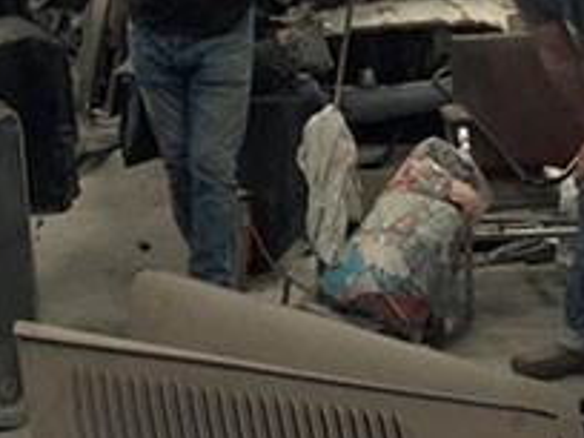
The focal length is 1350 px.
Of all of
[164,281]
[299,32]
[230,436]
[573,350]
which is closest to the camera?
[230,436]

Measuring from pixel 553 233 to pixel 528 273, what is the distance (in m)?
0.24

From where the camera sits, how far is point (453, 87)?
523 cm

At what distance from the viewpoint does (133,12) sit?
418cm

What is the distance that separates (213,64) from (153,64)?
207 millimetres

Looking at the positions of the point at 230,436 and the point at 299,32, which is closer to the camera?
the point at 230,436

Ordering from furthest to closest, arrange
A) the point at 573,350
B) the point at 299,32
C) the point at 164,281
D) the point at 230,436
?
the point at 299,32 → the point at 573,350 → the point at 164,281 → the point at 230,436

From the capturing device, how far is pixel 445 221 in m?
4.34

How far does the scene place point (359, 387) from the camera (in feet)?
9.11

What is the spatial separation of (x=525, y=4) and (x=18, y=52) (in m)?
1.63

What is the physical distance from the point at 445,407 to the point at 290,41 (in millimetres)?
2634

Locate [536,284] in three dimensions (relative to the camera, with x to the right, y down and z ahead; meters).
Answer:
(0.87, 0.23, 4.99)

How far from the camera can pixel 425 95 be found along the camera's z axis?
5885mm

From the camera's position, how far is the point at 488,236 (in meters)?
5.05

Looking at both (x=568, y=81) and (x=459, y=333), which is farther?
(x=459, y=333)

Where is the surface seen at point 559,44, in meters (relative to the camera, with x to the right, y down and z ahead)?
(0.66, -0.43, 3.40)

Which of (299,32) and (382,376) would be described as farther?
(299,32)

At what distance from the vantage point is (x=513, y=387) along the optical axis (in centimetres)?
288

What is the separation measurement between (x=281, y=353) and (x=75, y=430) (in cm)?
54

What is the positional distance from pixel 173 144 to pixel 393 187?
745mm

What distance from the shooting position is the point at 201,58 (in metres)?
4.11

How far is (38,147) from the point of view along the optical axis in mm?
4400

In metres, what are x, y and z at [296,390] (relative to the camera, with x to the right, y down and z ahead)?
(0.01, 0.35, 2.79)
